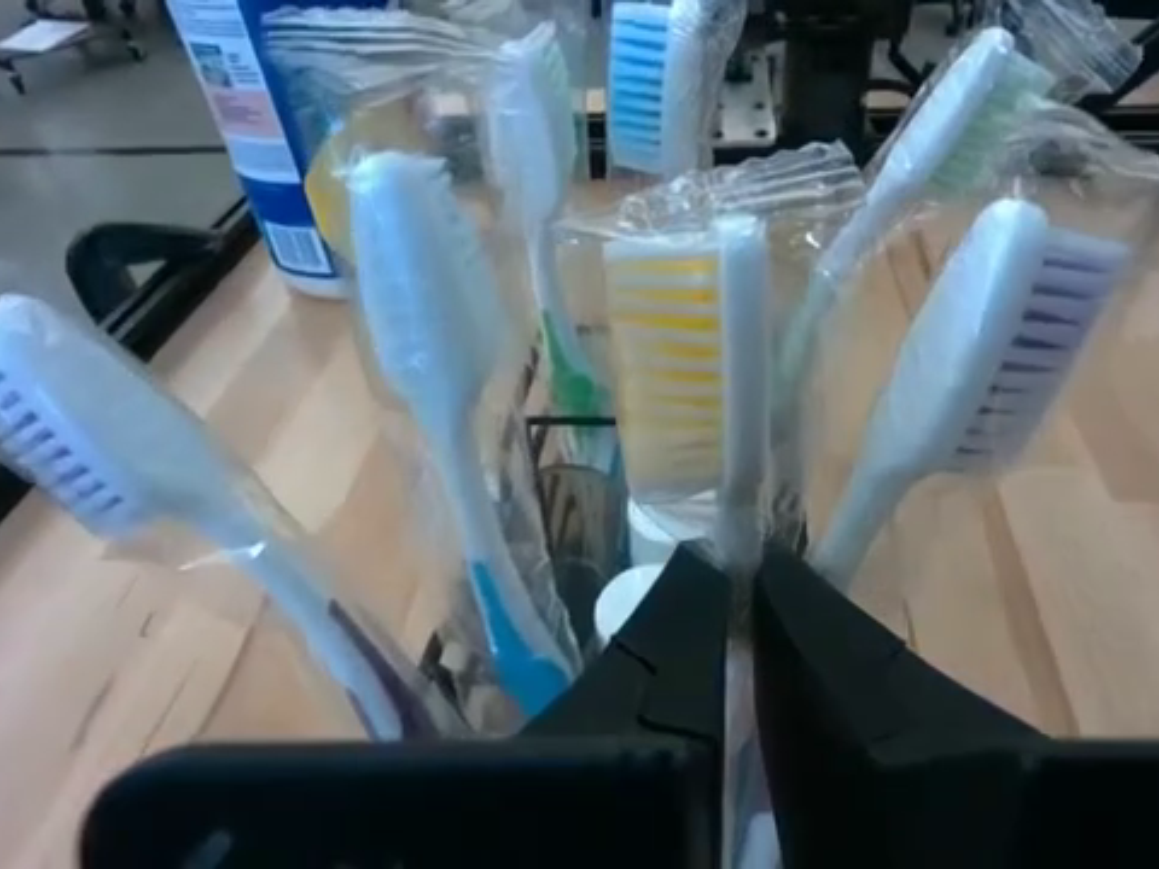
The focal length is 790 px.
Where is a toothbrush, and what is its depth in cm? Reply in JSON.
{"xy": [996, 339], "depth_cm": 9.0}
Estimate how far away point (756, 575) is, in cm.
9.6
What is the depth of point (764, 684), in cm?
8.7
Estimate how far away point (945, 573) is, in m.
0.303
